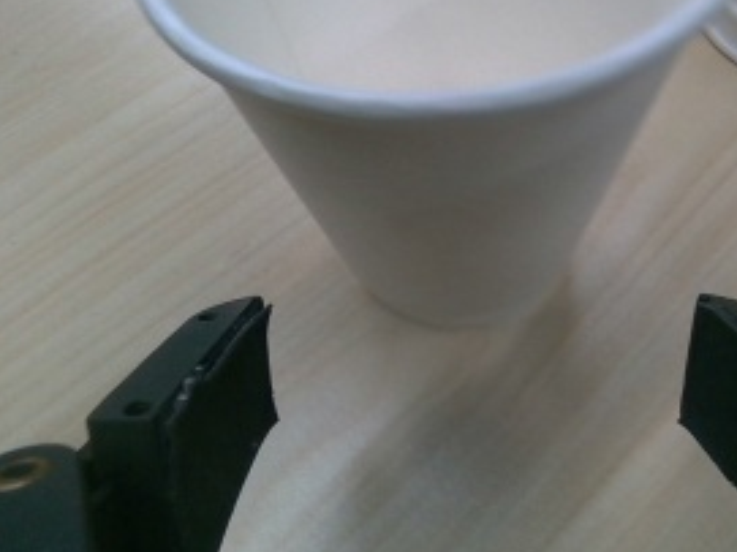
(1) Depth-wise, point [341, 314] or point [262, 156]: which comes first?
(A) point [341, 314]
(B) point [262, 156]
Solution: (A)
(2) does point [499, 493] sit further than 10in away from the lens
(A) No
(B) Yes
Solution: (A)
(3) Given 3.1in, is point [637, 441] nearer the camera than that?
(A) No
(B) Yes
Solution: (A)
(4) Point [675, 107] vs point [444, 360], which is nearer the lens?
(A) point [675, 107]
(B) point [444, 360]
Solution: (B)
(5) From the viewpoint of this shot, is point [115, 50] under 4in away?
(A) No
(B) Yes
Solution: (A)
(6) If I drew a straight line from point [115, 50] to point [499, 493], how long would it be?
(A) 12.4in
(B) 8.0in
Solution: (B)
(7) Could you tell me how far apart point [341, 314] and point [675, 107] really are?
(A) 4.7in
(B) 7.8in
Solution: (A)
